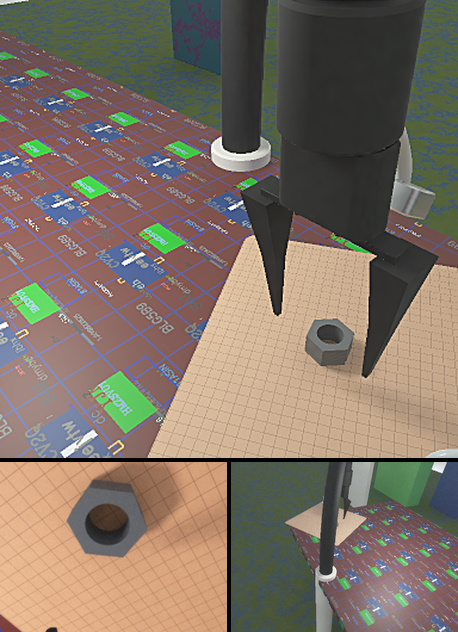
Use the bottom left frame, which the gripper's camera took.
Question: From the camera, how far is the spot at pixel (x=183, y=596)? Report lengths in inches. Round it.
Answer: Looking through the camera, the spot at pixel (x=183, y=596) is about 7in away.

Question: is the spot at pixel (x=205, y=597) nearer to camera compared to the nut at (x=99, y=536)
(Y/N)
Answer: N

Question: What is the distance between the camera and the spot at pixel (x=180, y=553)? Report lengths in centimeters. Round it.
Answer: The spot at pixel (x=180, y=553) sits 16cm from the camera.

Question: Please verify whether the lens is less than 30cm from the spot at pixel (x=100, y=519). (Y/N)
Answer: Y

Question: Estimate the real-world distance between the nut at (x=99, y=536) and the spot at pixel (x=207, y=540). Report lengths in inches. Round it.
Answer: The vector from the nut at (x=99, y=536) to the spot at pixel (x=207, y=540) has a length of 3in.

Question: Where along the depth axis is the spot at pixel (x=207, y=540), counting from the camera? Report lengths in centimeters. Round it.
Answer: Seen from the camera, the spot at pixel (x=207, y=540) lies at a depth of 15cm.

